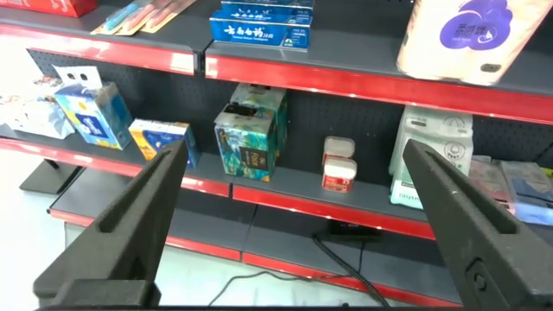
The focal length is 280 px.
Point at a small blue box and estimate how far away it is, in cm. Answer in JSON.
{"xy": [265, 29], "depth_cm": 49.7}
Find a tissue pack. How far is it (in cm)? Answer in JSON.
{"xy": [244, 123], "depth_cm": 66.6}
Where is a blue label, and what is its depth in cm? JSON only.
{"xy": [477, 29], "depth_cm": 39.5}
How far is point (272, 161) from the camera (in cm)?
77.5
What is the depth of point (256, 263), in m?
1.018
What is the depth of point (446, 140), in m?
0.744
